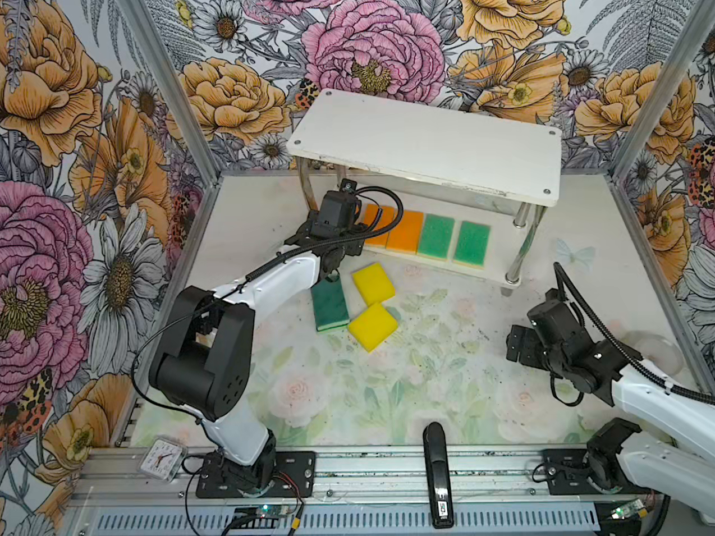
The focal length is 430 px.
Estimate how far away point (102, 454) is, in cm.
79.6
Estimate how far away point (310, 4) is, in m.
0.922
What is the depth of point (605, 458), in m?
0.657
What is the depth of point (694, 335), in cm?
97.0
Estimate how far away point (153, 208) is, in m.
0.992
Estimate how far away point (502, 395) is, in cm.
84.1
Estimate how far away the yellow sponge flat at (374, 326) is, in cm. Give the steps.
Edges: (357, 340), (390, 312)
Actual size ≈ 9.2 cm
Apparent size = √((390 − 357)² + (340 − 312)²) = 43 px
Depth = focal length × actual size ÷ apparent size = 430 × 9.2 ÷ 43 = 92.0 cm
